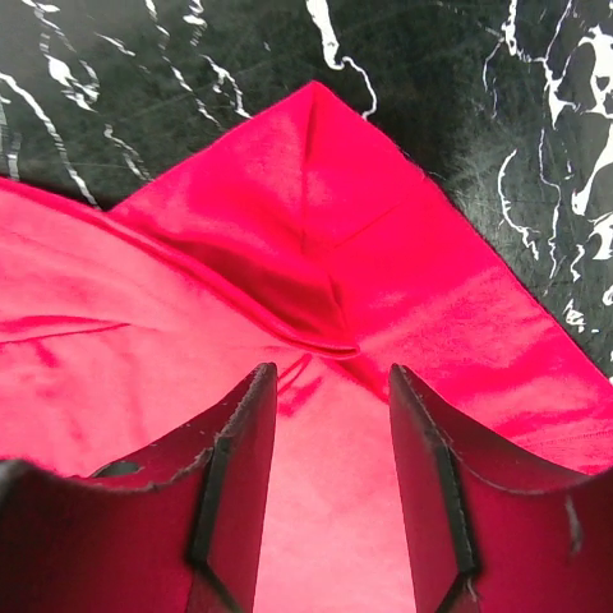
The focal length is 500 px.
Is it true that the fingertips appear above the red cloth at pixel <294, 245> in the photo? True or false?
false
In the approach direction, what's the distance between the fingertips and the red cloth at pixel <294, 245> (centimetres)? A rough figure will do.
~6 cm
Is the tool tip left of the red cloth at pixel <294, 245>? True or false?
false
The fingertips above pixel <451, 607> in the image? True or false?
true
